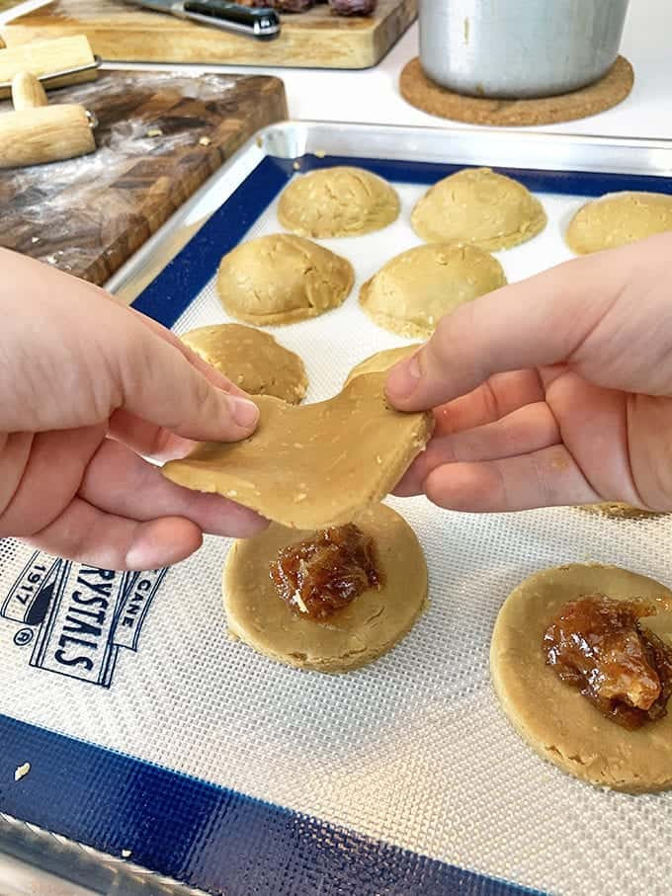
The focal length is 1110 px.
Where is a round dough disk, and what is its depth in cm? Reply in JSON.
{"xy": [345, 624], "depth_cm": 39.1}
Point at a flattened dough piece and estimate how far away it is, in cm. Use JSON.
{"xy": [311, 456], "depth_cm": 34.8}
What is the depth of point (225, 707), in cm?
38.5
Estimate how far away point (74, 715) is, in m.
0.384
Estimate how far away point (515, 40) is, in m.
0.584
